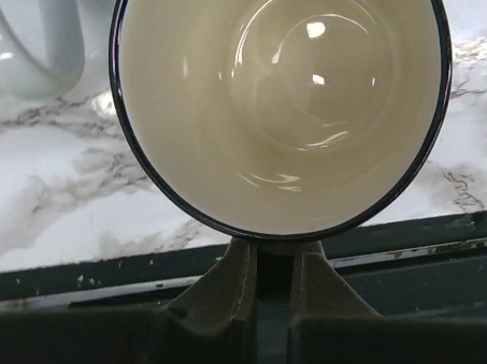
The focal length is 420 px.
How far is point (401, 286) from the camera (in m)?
0.289
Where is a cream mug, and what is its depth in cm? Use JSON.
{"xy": [280, 49], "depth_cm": 15.5}
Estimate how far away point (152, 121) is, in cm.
11.9
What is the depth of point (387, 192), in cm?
11.0
